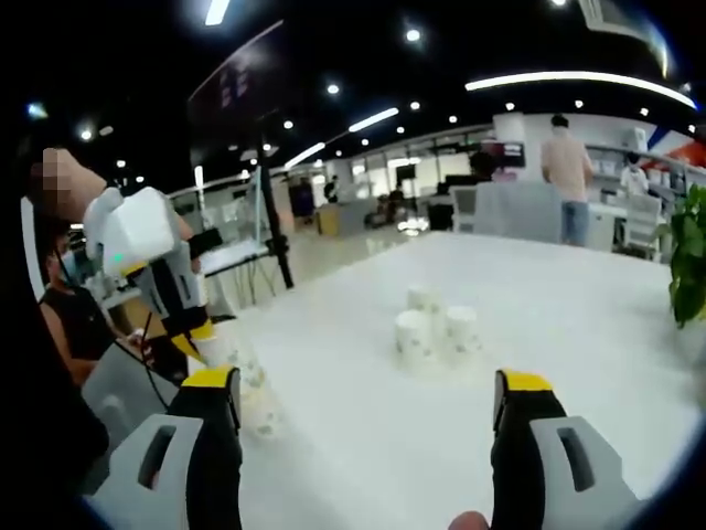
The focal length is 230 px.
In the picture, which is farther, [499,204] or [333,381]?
[499,204]

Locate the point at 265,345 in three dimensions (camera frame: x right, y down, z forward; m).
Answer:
(-0.209, 0.159, 0.448)

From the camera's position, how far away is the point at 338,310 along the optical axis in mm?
555

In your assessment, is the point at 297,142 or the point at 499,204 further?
the point at 297,142

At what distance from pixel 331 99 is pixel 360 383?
443.7 cm

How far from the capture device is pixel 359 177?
544.8 cm

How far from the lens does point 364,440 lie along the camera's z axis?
0.22 m

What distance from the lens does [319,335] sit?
1.528 feet

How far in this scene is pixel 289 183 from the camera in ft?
16.81

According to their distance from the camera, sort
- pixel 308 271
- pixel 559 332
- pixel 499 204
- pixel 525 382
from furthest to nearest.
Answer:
pixel 308 271 > pixel 499 204 > pixel 559 332 > pixel 525 382

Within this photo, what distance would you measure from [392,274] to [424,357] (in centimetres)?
43.2

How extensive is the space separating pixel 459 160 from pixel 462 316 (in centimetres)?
568.2

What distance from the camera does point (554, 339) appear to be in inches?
11.68

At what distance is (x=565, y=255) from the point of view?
0.62 m

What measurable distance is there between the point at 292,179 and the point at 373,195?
1.97 metres

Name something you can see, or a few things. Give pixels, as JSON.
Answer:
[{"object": "white table", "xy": [574, 331]}, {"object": "green plant", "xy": [690, 254]}, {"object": "seated person", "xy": [77, 320]}]

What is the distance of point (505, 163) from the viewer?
2340 mm

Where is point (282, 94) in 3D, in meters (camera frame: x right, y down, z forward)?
(-0.214, -0.463, 0.465)
